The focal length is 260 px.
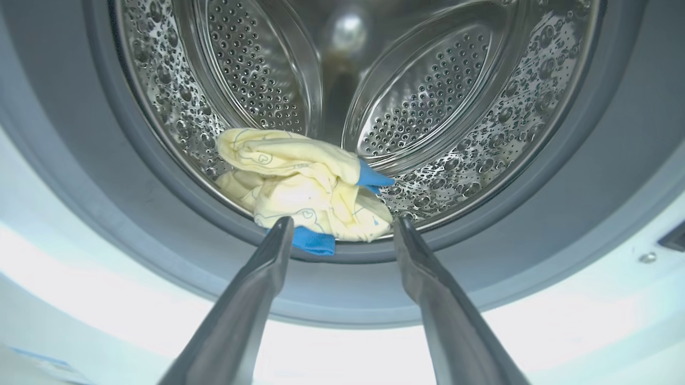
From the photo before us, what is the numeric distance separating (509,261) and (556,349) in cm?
9.9

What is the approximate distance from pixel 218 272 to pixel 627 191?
25.2 cm

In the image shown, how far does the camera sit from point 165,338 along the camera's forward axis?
19.8 cm

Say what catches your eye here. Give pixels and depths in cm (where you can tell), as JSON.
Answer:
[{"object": "washing machine", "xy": [481, 257], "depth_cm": 17.6}, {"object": "clothes", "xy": [305, 181]}]

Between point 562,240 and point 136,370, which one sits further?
point 136,370

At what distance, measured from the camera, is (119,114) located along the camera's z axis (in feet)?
0.61

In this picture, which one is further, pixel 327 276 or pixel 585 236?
pixel 327 276

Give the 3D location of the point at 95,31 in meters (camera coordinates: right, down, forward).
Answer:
(-0.158, -0.101, 0.157)

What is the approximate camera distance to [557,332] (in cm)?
18.5

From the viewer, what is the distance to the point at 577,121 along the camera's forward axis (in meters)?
0.14

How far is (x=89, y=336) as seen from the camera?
18.5 cm

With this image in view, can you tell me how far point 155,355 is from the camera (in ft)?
0.68

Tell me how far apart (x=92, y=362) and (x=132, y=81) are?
222 mm

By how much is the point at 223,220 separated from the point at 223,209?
0.46 inches

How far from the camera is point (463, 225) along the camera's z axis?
205mm

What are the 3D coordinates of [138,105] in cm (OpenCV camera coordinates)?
(-16.9, -6.8, 21.0)

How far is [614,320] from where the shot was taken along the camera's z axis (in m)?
0.17
